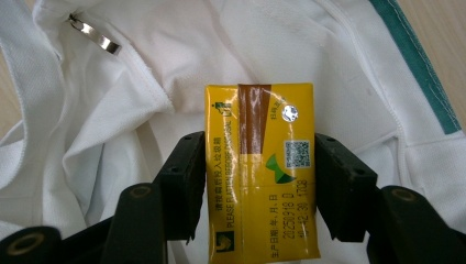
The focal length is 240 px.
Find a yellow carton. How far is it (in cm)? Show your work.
Location: (259, 116)
Edges: (207, 175), (313, 171)
Apparent size = √((313 − 207)² + (175 − 171)²) = 106 px
Physical size ≈ 3.4 cm
Depth = focal length × physical size / apparent size = 240 × 3.4 / 106 = 7.7 cm
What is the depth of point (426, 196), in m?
0.133
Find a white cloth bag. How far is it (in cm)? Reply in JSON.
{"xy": [82, 149], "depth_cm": 14.7}
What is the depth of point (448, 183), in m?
0.127
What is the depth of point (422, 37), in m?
0.219
